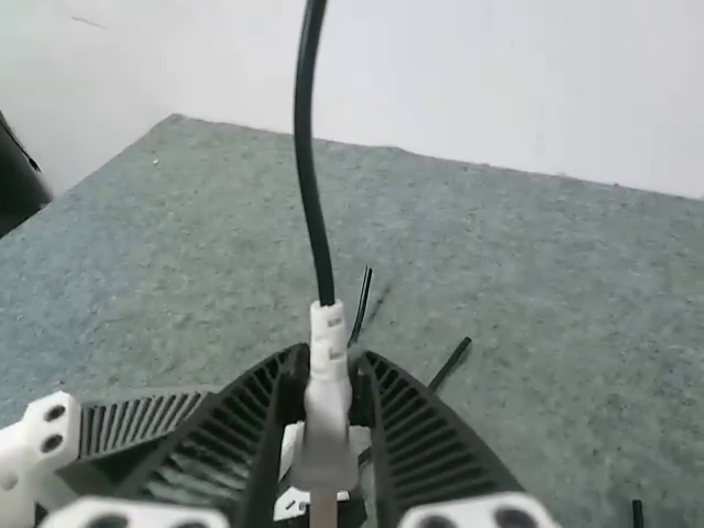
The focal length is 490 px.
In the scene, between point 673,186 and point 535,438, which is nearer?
point 535,438

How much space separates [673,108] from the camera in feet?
1.303

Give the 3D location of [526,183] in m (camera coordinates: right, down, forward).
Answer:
(0.159, -0.080, 0.487)

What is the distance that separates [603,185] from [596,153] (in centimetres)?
3.2

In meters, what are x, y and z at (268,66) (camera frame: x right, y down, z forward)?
(-0.110, -0.230, 0.579)

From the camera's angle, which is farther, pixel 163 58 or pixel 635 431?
pixel 163 58

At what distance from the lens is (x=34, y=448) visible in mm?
134

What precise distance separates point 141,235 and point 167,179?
101 mm

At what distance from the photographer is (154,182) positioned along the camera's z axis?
1.975 feet

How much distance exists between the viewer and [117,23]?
2.163 ft

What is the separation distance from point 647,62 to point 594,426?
27.8 cm

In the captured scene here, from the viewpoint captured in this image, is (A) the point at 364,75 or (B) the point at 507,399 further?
(A) the point at 364,75

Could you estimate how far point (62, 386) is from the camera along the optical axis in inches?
15.82

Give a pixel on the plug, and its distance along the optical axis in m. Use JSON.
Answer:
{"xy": [327, 385], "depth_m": 0.116}

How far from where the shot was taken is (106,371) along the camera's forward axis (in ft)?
1.332

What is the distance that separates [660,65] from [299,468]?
1.347ft

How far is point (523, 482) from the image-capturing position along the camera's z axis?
0.295 meters

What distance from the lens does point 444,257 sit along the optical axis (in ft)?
1.425
